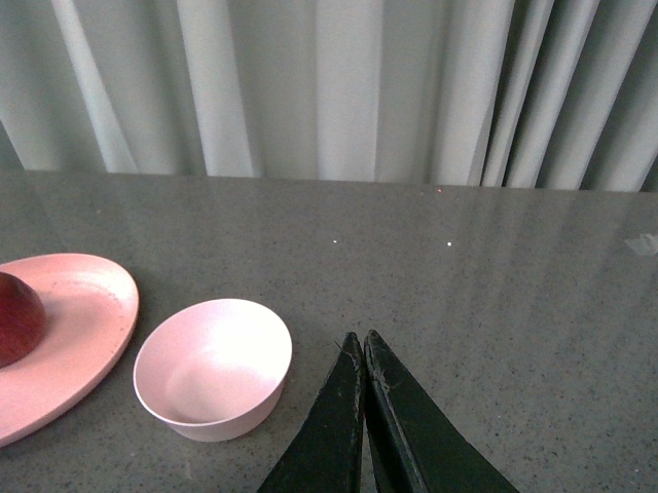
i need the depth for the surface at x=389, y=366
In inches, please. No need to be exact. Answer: 3 inches
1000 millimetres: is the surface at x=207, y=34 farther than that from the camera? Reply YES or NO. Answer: NO
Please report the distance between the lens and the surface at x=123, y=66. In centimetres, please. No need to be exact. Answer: 60 centimetres
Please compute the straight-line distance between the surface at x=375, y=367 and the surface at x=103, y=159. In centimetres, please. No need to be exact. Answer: 79 centimetres
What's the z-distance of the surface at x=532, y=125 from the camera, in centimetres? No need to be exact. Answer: 59 centimetres
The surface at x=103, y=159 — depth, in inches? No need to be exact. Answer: 29 inches
